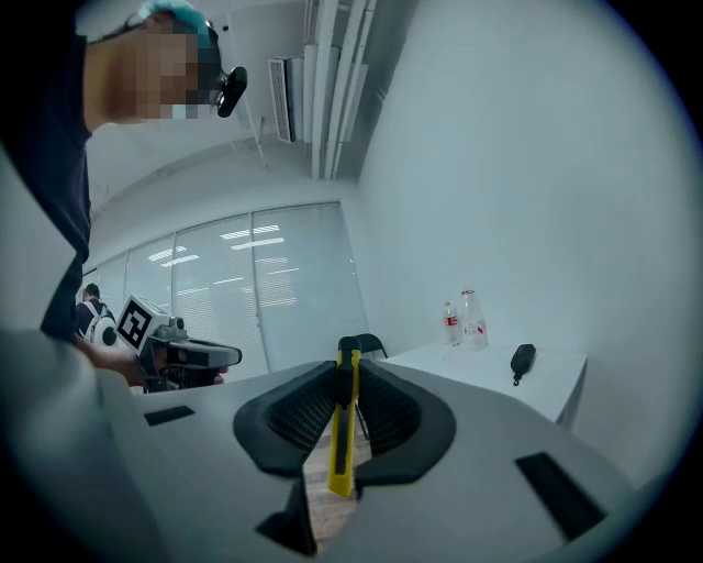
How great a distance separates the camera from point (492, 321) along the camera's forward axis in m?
0.626

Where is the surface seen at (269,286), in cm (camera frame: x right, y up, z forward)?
(-86.9, -8.0, 168.9)

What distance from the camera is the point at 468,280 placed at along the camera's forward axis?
75.0cm

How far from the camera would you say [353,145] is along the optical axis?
2046 millimetres

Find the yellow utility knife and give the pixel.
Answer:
(344, 429)

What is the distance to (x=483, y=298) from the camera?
67.0 centimetres

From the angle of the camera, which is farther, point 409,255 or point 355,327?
point 355,327

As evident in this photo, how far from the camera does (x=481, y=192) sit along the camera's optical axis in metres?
0.579

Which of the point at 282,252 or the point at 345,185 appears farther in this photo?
the point at 345,185

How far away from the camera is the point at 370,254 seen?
76.54 inches

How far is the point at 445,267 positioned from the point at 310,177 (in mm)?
2075

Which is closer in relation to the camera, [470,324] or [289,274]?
[470,324]

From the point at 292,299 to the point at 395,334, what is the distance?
1.141 meters

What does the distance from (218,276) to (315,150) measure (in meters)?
1.817

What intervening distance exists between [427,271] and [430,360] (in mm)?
580

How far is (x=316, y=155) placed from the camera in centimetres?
167.7

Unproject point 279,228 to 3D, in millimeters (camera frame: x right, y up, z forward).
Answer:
(-840, 605, 1844)

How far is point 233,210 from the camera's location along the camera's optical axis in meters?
1.762
